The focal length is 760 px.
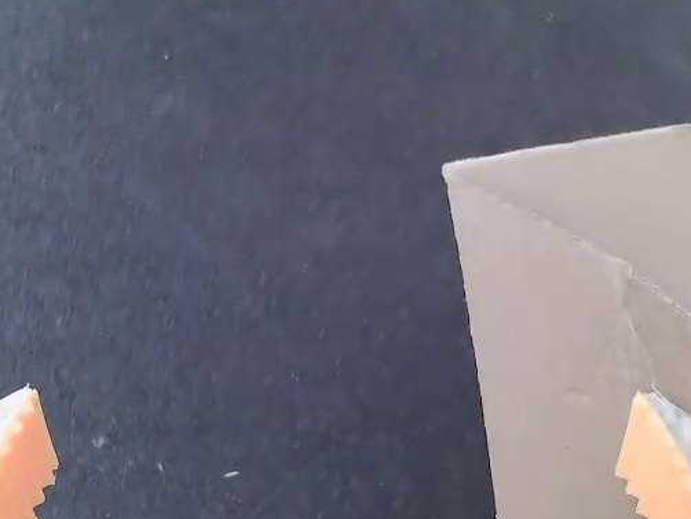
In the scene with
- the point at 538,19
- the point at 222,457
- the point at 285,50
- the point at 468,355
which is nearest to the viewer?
the point at 222,457

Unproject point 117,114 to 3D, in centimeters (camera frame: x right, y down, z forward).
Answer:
(-9.2, -5.9, 29.1)

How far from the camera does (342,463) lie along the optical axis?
264mm

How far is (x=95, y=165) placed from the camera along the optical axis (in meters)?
0.283

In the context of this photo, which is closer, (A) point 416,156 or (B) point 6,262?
(B) point 6,262

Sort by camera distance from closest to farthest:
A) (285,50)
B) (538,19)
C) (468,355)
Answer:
1. (468,355)
2. (285,50)
3. (538,19)

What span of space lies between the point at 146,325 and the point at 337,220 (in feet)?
0.273

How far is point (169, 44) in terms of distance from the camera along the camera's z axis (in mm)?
306

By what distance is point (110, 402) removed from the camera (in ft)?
0.839

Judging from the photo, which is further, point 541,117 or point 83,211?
point 541,117

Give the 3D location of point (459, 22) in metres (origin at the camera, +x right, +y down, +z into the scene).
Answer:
(0.053, -0.111, 0.337)

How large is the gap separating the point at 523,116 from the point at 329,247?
0.362 feet

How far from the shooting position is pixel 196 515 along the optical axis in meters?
0.249

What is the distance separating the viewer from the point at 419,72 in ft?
1.060

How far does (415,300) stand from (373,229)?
0.105ft

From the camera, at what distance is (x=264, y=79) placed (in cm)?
30.8

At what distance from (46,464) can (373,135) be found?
217mm

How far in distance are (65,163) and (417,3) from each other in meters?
0.175

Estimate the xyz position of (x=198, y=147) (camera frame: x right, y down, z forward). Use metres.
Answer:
(-0.058, -0.044, 0.293)

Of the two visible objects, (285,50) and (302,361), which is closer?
(302,361)

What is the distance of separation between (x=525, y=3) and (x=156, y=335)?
236 mm

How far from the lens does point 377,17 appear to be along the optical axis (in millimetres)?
330

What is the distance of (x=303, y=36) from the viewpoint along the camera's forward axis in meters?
0.319
